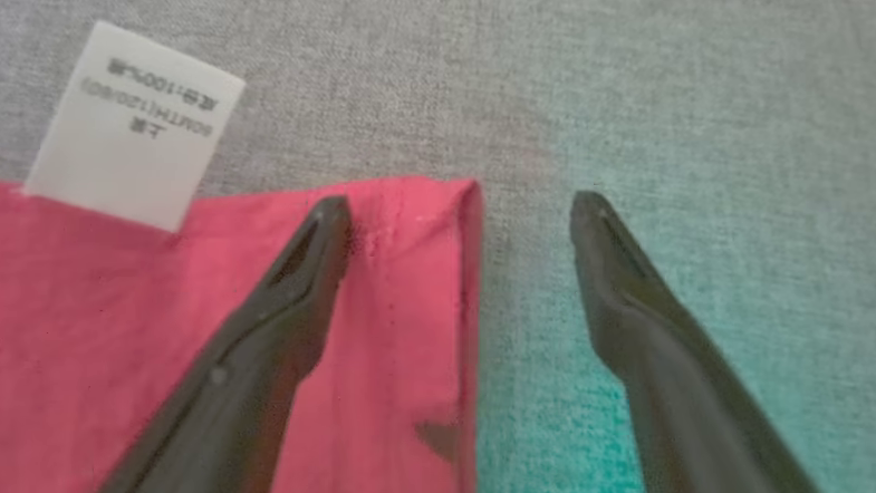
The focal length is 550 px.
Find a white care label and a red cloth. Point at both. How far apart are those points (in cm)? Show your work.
White care label: at (145, 104), depth: about 9.5 cm
Red cloth: at (51, 291), depth: about 9.3 cm
Difference in the image plane: about 3.6 cm
Depth difference = 9.5 - 9.3 = 0.2 cm
Total distance = sqrt(difference in the image plane^2 + depth difference^2) = sqrt(3.6^2 + 0.2^2) = 3.6 cm
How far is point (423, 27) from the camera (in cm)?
12.8
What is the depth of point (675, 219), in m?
0.113
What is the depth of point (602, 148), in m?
0.118
